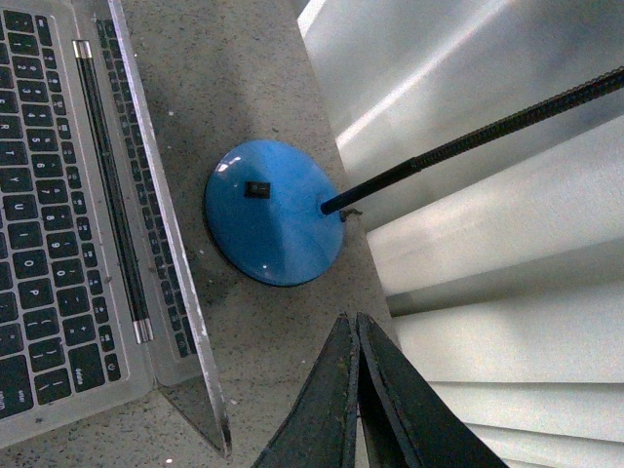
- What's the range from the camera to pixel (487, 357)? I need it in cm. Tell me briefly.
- Its depth is about 32.2 centimetres.
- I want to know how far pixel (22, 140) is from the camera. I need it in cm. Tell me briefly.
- Around 26.1 centimetres.
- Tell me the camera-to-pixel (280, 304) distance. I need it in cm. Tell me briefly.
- The depth is 34.2 centimetres.
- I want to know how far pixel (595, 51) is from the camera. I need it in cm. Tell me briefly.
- That's 25.2 centimetres.
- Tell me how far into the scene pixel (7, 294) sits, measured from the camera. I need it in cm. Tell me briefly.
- Its depth is about 23.1 centimetres.
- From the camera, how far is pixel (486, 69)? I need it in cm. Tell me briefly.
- Roughly 29.6 centimetres from the viewpoint.
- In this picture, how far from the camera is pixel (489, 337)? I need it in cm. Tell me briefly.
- It's 32.1 centimetres away.
